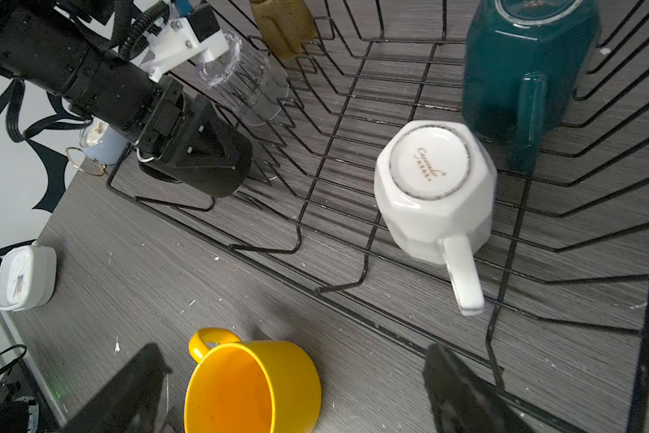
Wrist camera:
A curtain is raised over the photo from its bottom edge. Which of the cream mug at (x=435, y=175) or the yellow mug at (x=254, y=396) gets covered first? the yellow mug
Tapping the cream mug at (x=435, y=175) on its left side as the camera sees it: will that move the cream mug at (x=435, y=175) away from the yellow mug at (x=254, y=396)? yes
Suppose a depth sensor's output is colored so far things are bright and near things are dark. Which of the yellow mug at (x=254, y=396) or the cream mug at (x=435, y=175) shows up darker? the cream mug
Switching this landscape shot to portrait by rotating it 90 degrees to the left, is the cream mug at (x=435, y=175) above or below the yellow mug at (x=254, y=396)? above
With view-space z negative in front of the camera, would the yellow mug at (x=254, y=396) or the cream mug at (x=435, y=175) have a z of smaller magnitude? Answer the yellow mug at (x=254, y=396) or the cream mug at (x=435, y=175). the cream mug
